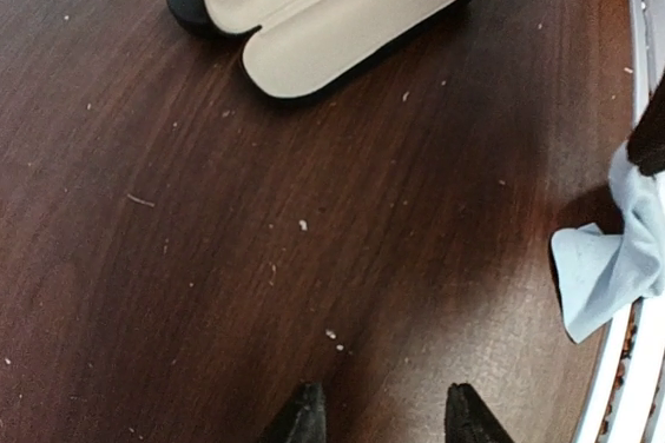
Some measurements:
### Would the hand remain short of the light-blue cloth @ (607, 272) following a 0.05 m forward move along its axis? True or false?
true

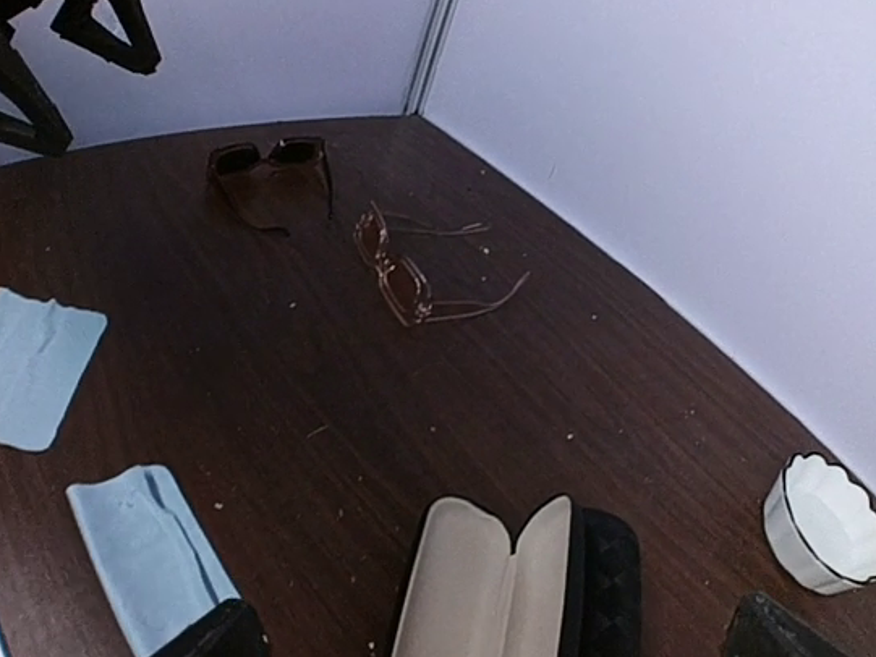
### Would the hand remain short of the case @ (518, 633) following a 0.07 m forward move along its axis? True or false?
true

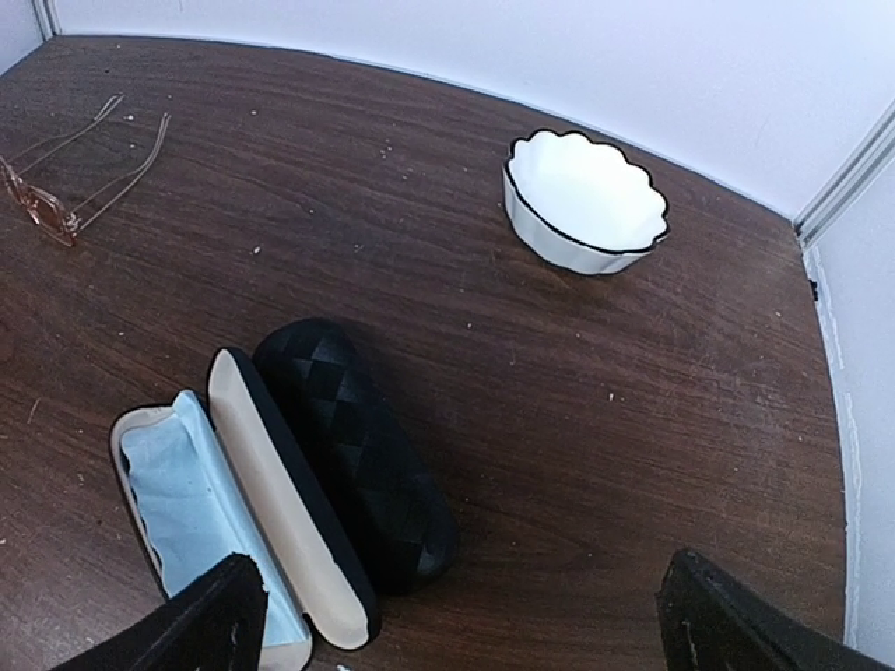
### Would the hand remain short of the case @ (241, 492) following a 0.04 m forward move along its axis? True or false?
true

